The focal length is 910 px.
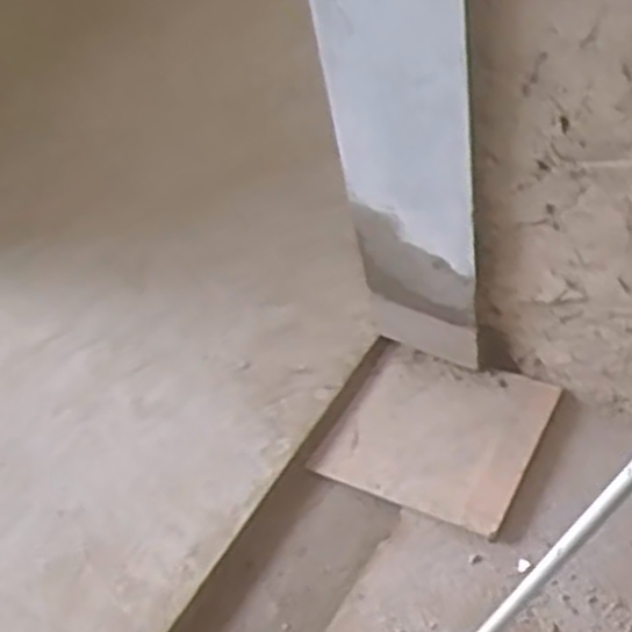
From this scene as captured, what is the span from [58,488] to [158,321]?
29.2 cm

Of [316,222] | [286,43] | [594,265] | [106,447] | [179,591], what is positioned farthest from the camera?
[286,43]

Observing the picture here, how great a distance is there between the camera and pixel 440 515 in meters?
1.18

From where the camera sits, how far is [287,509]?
3.999 feet

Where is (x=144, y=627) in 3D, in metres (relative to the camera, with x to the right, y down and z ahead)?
(-0.213, 0.388, 1.133)

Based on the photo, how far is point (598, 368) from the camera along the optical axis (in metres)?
1.17

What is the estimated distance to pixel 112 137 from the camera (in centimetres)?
160.3

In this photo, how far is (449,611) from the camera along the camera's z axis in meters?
1.11

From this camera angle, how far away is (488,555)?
3.746 ft

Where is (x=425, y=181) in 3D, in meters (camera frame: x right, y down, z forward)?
(0.127, -0.151, 1.064)

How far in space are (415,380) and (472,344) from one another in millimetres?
104

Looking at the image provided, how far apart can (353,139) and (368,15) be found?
0.14m

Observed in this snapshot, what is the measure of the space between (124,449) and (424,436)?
1.390 feet

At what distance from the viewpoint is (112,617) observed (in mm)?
1151

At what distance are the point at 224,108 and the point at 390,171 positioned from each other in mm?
675

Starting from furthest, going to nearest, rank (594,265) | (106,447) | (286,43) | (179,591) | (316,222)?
(286,43), (316,222), (106,447), (179,591), (594,265)

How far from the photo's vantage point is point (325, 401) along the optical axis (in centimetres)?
131.1

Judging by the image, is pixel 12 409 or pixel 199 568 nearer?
pixel 199 568

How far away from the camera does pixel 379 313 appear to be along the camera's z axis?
1308 mm

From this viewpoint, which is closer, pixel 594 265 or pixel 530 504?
pixel 594 265

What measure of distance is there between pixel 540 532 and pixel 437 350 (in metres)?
0.30

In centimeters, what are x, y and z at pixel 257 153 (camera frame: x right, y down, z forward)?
(-10.0, -28.7, 173.1)

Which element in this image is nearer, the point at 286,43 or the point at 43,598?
the point at 43,598
